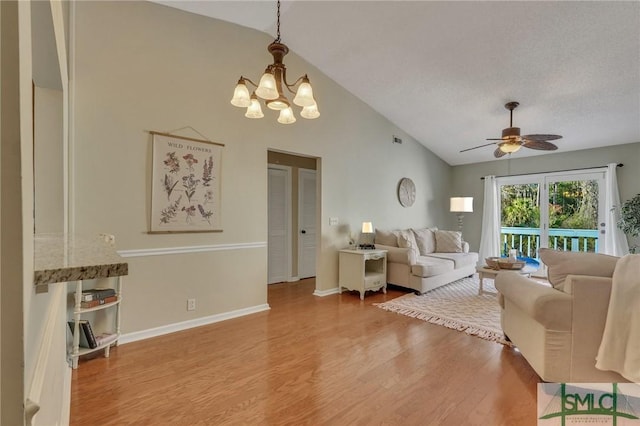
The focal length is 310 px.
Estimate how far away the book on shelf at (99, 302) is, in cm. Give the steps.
Edge pixels: (80, 306), (118, 298)
Actual span ~ 30.7 cm
Span in the image = sqrt((118 - 80)**2 + (306 - 298)**2) = 39 px
Distance from the camera = focal length * actual span / span in the image = 310 * 30.7 / 39 = 244.0 cm
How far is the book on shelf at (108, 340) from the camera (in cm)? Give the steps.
Edge pixels: (96, 339), (118, 337)
Actual span ~ 18.5 cm
Span in the image = sqrt((118 - 96)**2 + (339 - 337)**2) = 22 px
Distance from the camera = focal length * actual span / span in the image = 310 * 18.5 / 22 = 260.7 cm
